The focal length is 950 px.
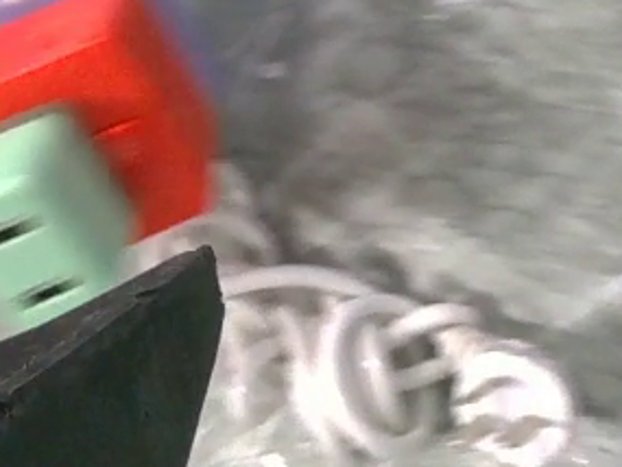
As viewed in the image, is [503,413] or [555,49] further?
[555,49]

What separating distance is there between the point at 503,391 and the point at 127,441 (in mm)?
158

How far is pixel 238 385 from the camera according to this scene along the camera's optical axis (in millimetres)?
366

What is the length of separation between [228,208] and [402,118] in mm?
81

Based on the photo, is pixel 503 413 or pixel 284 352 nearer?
pixel 503 413

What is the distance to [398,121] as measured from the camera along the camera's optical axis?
1.080 feet

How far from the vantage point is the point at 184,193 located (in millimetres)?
281

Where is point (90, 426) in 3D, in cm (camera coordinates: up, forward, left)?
(-2.1, 11.5, 2.4)

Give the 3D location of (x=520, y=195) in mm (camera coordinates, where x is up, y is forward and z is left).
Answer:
(12, 303, -68)

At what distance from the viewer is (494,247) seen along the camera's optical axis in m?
0.309

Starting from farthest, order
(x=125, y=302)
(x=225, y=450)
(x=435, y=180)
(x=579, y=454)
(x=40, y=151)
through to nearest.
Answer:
1. (x=225, y=450)
2. (x=435, y=180)
3. (x=579, y=454)
4. (x=40, y=151)
5. (x=125, y=302)

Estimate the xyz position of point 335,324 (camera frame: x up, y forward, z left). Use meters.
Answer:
(-0.030, 0.326, -0.009)

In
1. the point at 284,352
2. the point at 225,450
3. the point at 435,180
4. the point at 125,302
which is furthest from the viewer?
the point at 225,450

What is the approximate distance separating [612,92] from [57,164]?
161 millimetres

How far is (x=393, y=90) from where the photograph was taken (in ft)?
1.085

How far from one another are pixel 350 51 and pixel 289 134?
3.9cm

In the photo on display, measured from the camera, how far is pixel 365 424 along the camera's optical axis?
12.85 inches

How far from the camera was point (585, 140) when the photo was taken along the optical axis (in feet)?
0.951

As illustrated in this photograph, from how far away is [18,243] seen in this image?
0.773ft

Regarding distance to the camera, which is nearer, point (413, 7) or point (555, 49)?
point (555, 49)

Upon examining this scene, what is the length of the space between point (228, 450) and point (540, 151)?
16.4cm

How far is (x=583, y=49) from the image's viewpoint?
0.290 meters

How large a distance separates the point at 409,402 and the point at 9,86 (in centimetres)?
15.8
